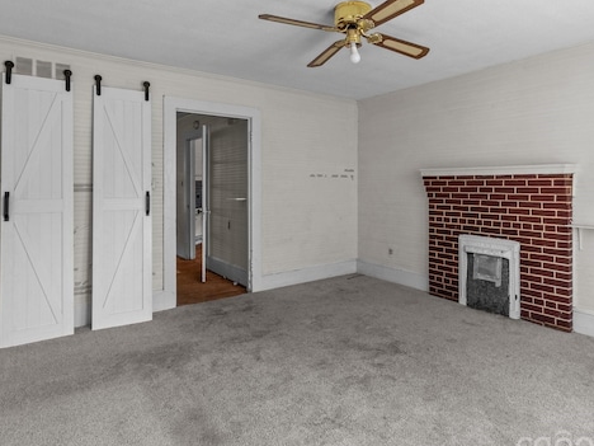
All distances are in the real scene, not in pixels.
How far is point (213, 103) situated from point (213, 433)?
3.53m

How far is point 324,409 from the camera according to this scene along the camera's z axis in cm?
240

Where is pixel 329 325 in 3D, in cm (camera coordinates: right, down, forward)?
(32, 96, 382)

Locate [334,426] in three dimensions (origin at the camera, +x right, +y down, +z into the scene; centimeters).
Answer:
(21, 111, 224)

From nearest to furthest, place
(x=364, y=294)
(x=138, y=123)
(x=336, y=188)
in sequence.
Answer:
(x=138, y=123) → (x=364, y=294) → (x=336, y=188)

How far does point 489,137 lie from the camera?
4.16m

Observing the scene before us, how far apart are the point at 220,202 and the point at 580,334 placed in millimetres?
4789

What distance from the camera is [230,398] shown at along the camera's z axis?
259 centimetres

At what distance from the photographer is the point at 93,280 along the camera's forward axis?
3955 millimetres

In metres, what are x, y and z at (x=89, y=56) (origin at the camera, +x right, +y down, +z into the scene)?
(-1.93, -1.57, 3.96)

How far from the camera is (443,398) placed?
246cm

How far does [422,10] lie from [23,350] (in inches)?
158

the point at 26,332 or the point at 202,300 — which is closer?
the point at 26,332

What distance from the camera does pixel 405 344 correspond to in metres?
3.30

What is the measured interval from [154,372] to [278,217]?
105 inches

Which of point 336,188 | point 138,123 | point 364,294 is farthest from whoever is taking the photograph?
point 336,188

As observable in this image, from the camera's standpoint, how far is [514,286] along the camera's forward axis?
3857 mm

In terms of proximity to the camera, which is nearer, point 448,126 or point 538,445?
point 538,445

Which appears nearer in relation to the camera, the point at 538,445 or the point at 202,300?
the point at 538,445

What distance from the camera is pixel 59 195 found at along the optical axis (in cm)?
376

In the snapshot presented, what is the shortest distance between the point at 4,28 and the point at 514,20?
4.01m

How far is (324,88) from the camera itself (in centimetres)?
509

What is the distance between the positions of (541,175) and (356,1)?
2.38 m
